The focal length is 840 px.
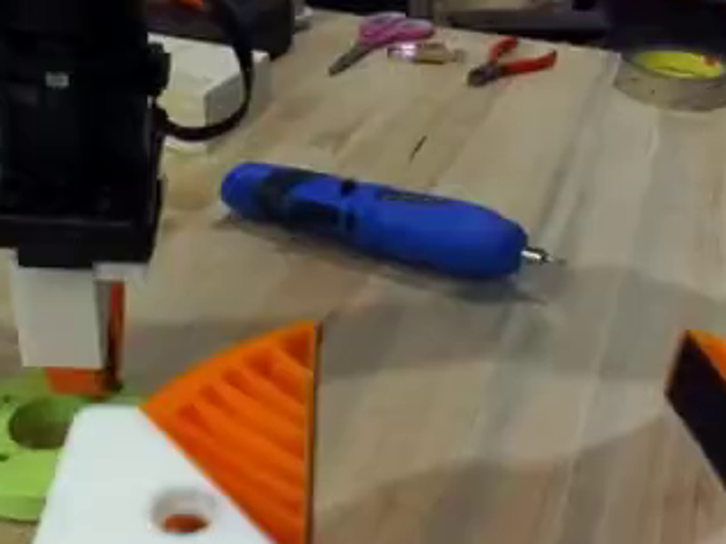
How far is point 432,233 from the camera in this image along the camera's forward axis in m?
0.514

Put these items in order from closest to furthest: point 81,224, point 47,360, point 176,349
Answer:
point 81,224
point 47,360
point 176,349

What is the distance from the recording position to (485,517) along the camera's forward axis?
1.221 ft

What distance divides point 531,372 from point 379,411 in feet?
0.297

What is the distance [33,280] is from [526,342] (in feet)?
0.927

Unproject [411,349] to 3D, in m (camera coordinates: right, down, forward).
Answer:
(0.026, 0.043, 0.471)

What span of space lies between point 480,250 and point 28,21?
1.000ft

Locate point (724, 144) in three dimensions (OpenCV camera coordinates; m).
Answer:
(0.303, -0.108, 0.741)

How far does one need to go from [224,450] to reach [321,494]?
225 mm

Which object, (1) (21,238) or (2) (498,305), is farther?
(2) (498,305)

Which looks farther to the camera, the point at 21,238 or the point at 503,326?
the point at 503,326

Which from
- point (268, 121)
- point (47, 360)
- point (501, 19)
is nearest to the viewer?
point (47, 360)

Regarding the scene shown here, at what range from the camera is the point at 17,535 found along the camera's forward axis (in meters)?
0.341

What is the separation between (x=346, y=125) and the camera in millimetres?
736

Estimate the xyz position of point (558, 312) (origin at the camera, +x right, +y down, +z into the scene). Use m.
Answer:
(0.116, 0.024, 0.512)

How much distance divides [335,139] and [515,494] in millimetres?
400

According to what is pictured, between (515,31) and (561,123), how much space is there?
54.4 cm

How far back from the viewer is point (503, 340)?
19.10 inches

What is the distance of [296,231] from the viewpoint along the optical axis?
57.3 centimetres

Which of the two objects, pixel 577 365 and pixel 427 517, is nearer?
pixel 427 517

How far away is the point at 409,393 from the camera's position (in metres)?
0.440

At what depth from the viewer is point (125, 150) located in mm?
306

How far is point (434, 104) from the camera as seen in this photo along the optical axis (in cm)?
78.9
